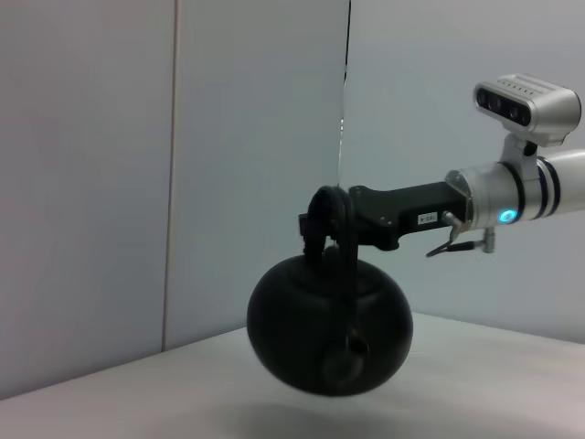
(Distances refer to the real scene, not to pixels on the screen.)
- distance the point at (356,115) to the point at (243,361): 503 mm
- the point at (196,390) z distance from camera: 528 mm
- less depth (the point at (263,136) vs the point at (62,199)): the point at (62,199)
- camera-to-point at (356,115) distance: 955 mm
- the point at (289,125) distance to camera: 819 mm
- distance camera to the point at (243,361): 621 mm
